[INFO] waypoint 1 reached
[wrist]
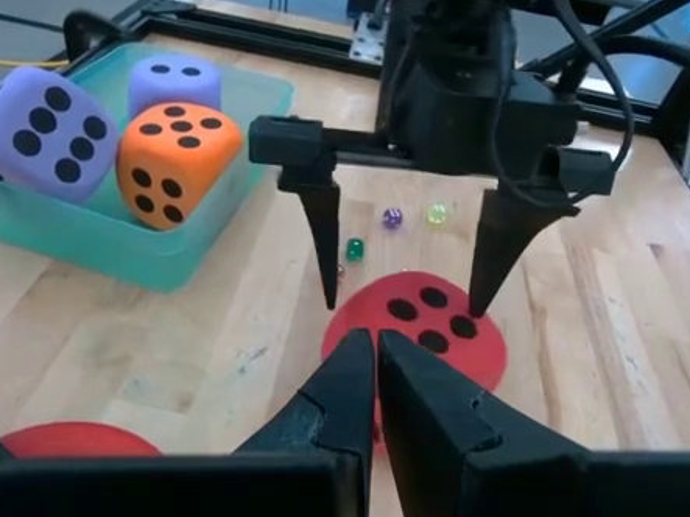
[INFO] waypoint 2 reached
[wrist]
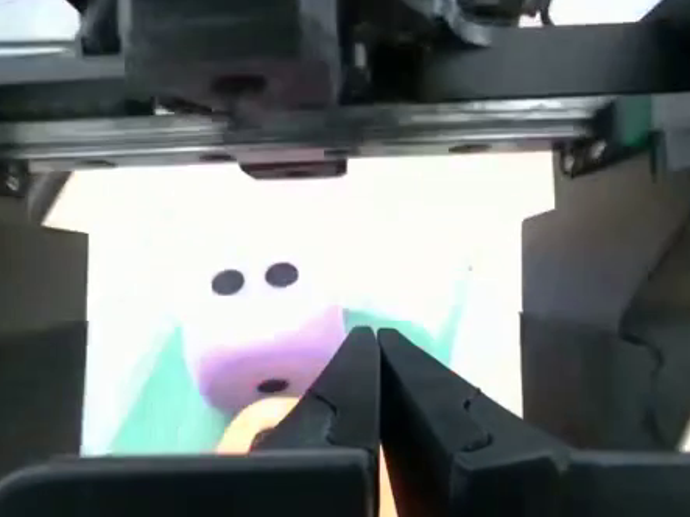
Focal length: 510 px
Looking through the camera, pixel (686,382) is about sixty-three millimetres away.
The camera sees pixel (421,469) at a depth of seventy-three millimetres.
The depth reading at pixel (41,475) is thirty-four millimetres.
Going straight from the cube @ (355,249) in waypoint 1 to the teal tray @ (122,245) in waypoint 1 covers one hundred eighty-one millimetres.
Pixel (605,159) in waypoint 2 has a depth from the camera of sixty-eight millimetres.
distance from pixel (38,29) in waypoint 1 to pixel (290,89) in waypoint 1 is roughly two thousand six hundred twenty millimetres
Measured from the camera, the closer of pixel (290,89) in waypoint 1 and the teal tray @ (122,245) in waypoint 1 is the teal tray @ (122,245) in waypoint 1.
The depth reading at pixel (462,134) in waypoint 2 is seventy-nine millimetres.
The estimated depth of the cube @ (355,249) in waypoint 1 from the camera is four hundred twenty-one millimetres.
